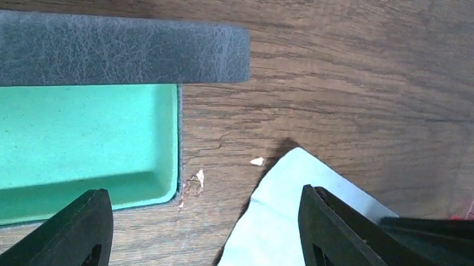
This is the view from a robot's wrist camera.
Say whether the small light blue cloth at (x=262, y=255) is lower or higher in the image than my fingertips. lower
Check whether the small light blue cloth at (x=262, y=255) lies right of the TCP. yes
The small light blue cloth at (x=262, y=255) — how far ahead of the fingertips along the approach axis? approx. 7.0 centimetres
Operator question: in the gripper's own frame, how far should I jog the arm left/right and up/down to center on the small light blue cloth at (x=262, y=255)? right 3.5 centimetres; down 11.0 centimetres
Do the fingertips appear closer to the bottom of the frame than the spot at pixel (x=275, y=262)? no
